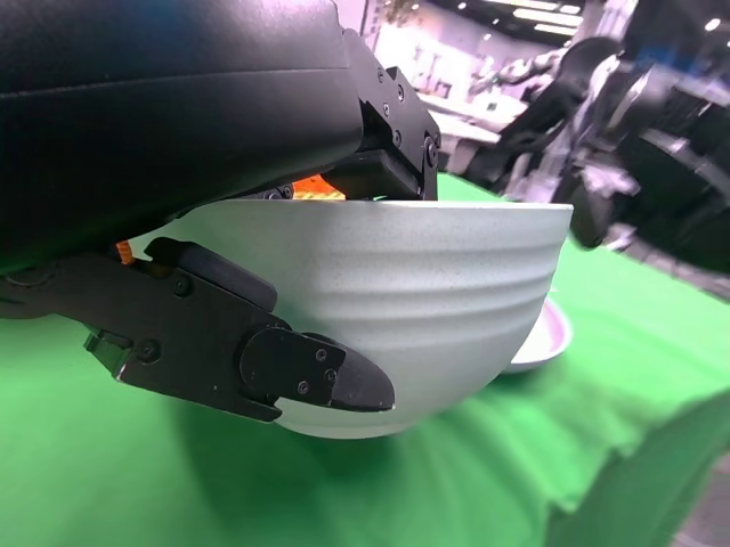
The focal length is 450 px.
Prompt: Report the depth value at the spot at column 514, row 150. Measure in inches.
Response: 83

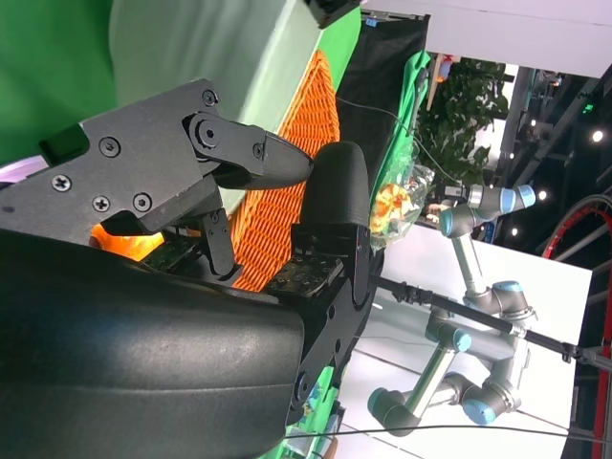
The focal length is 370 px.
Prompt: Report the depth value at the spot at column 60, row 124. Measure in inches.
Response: 9

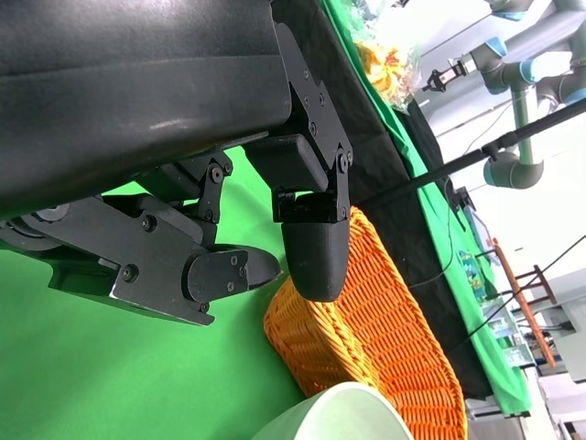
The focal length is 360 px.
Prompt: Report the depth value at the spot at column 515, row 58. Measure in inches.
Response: 51

